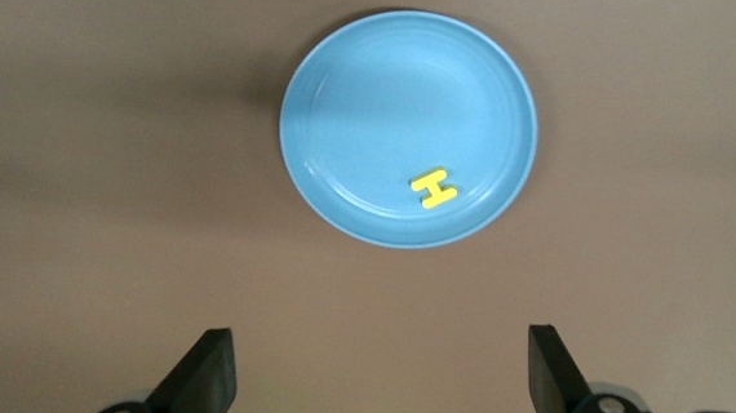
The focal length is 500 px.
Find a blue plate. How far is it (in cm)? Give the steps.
Location: (408, 114)
Edge pixels: (280, 129), (536, 129)
Apparent size = 536 - 280 = 256 px
Actual size ≈ 19.6 cm
Distance from the camera = focal length × actual size / apparent size = 500 × 19.6 / 256 = 38.3 cm
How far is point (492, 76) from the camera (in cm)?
38.0
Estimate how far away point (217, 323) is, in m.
0.50
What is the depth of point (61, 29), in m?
0.38
